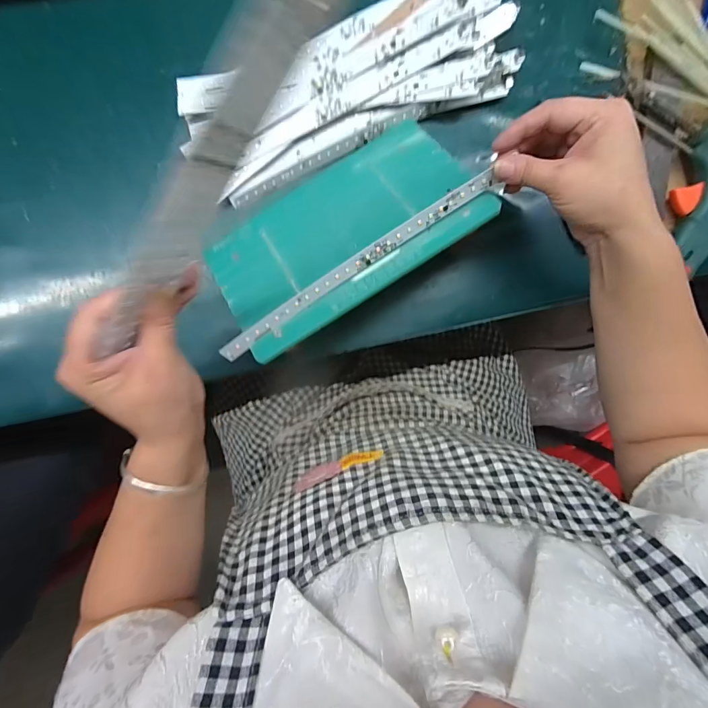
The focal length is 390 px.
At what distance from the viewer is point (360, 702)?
160 mm

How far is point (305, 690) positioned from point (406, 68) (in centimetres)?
45.5

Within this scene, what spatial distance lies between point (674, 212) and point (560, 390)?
48.4 centimetres

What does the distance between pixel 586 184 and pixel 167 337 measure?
30.7 centimetres

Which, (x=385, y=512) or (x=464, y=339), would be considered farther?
(x=464, y=339)

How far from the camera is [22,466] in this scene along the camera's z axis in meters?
0.650

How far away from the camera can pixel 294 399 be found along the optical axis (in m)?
0.488

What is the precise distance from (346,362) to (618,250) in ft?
1.023

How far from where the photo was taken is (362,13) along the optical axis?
36.9 centimetres

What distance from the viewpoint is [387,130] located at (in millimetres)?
376

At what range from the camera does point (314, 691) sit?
168 millimetres

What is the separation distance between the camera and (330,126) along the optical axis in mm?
374

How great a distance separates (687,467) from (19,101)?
66.9cm

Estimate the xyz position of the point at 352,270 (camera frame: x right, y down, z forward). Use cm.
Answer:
(-0.1, -6.9, 31.9)

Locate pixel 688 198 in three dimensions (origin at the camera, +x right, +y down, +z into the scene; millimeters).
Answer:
(318, -148, 370)

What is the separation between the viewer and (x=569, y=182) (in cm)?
27.9

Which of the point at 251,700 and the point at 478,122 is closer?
the point at 251,700

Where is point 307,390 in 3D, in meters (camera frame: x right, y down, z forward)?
(-0.058, 0.046, 0.491)

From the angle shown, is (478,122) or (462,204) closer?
(462,204)

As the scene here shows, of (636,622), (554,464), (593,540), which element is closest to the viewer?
(636,622)

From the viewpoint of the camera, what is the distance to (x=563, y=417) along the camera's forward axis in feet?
2.490

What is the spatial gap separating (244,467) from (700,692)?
46.1 cm

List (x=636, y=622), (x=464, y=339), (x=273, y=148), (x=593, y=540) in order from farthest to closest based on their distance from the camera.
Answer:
(x=464, y=339), (x=273, y=148), (x=593, y=540), (x=636, y=622)
